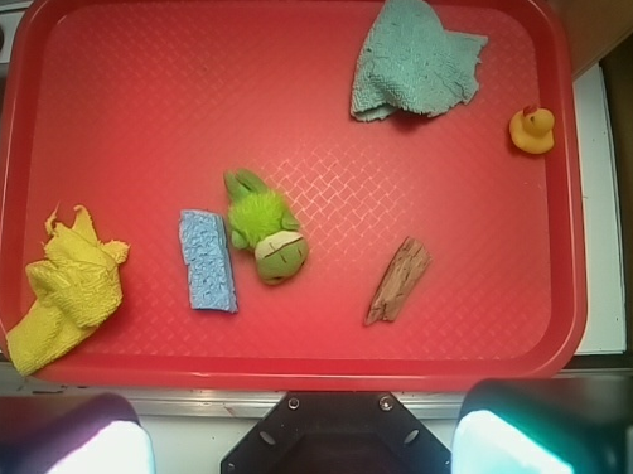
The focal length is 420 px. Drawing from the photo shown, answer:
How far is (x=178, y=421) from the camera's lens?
0.252m

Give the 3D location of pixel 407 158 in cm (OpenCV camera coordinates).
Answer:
(6.2, -5.3, 28.7)

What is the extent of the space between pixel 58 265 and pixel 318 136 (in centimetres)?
18.6

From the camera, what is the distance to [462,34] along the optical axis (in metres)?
0.297

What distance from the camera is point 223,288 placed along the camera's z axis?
0.253 metres

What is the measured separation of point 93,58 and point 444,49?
0.242 meters

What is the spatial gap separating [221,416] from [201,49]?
249 millimetres

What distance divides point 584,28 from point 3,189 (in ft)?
1.283

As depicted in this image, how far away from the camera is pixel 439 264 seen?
27.8cm

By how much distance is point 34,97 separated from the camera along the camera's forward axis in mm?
274

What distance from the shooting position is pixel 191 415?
253mm

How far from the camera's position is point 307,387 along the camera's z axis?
249mm

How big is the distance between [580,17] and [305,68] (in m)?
0.183

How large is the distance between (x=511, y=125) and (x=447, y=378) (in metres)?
0.174

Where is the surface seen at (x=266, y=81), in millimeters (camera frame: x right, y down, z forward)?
(-34, -107, 289)

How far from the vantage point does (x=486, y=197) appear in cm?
28.7

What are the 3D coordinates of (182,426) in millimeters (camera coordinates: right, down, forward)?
(-85, 121, 251)

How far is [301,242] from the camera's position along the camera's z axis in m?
0.253
